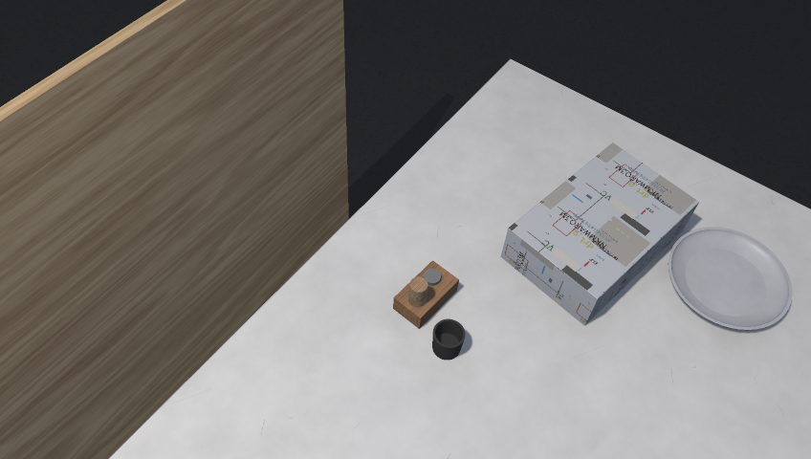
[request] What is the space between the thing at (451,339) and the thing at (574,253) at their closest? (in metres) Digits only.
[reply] 0.127
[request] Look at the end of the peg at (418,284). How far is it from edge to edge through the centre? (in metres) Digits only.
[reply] 0.021
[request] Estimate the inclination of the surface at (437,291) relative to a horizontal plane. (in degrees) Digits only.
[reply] 1
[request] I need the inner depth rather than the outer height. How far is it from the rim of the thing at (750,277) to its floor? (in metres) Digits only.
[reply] 0.013
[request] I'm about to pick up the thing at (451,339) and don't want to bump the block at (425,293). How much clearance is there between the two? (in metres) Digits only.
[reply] 0.021
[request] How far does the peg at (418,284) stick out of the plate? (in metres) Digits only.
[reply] 0.035
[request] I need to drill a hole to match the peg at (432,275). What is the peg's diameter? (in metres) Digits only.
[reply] 0.021
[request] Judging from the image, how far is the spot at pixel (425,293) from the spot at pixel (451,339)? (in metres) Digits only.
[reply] 0.068
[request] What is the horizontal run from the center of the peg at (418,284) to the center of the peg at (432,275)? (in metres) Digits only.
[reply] 0.036
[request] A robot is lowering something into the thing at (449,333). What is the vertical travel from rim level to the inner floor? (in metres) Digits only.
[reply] 0.027
